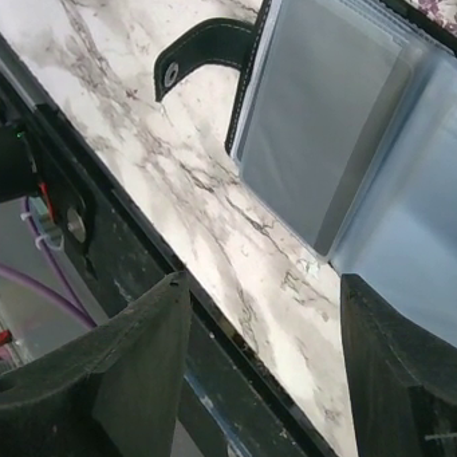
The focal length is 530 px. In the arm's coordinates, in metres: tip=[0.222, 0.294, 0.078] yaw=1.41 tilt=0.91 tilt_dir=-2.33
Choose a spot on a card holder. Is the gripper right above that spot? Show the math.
Card holder: at (409, 161)
Where the gripper would land: (380, 228)
Gap right in the picture ≈ 0.010 m
Gap up in the picture ≈ 0.027 m
Picture right, in the arm's axes = (cos(yaw), sin(yaw)) = (cos(1.41), sin(1.41)) = (0.160, 0.987)
Picture up, in the arm's axes = (-sin(yaw), cos(yaw)) = (-0.987, 0.160)
Move = gap right × picture right + gap up × picture up = 0.010 × (0.160, 0.987) + 0.027 × (-0.987, 0.160) = (-0.025, 0.014) m
Target = tip + move = (0.222, 0.294) + (-0.025, 0.014) = (0.197, 0.308) m
Length of the move = √((-0.025)² + 0.014²) = 0.029 m
Lined up (within 0.02 m)? 0.029 ≥ 0.02, so no
